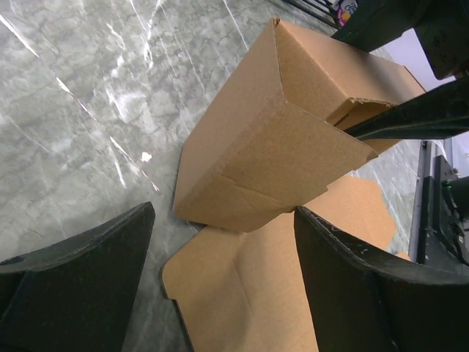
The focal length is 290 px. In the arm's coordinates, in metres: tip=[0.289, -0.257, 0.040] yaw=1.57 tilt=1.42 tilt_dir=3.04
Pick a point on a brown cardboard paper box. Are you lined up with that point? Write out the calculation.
Brown cardboard paper box: pixel (266, 149)
Spot straight below the gripper: (222, 211)
Offset right in the picture ≈ -0.013 m (measured in the arm's xy plane; from this camera angle, the point appears right of the landing spot)
Offset up in the picture ≈ 0.005 m
Picture right, in the arm's axes = (cos(yaw), sin(yaw)) = (cos(1.57), sin(1.57)) = (0.001, 1.000)
Picture up, in the arm's axes = (-sin(yaw), cos(yaw)) = (-1.000, 0.001)
Move = offset right × picture right + offset up × picture up = -0.013 × (0.001, 1.000) + 0.005 × (-1.000, 0.001) = (-0.005, -0.013) m
New position = tip + move = (0.289, -0.257) + (-0.005, -0.013) = (0.284, -0.270) m
Distance to move = √((-0.005)² + (-0.013)²) = 0.014 m
Lined up (within 0.02 m)? 0.014 < 0.02, so yes
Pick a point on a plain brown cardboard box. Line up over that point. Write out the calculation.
Plain brown cardboard box: pixel (235, 285)
Spot straight below the gripper: (222, 211)
Offset right in the picture ≈ 0.029 m
Offset up in the picture ≈ -0.031 m
Picture right, in the arm's axes = (cos(yaw), sin(yaw)) = (cos(1.57), sin(1.57)) = (0.001, 1.000)
Picture up, in the arm's axes = (-sin(yaw), cos(yaw)) = (-1.000, 0.001)
Move = offset right × picture right + offset up × picture up = 0.029 × (0.001, 1.000) + (-0.031) × (-1.000, 0.001) = (0.031, 0.029) m
New position = tip + move = (0.289, -0.257) + (0.031, 0.029) = (0.320, -0.228) m
Distance to move = √(0.031² + 0.029²) = 0.042 m
Lined up before moving (within 0.02 m)? 0.042 ≥ 0.02, so no
